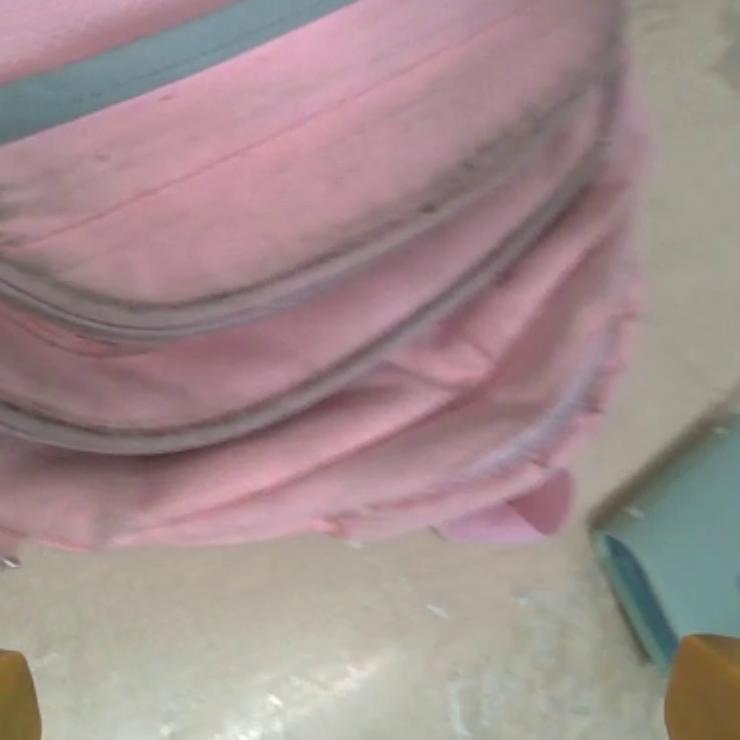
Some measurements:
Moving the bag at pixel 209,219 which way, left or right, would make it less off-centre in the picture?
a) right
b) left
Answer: a
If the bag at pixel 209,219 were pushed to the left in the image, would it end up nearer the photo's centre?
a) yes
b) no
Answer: b
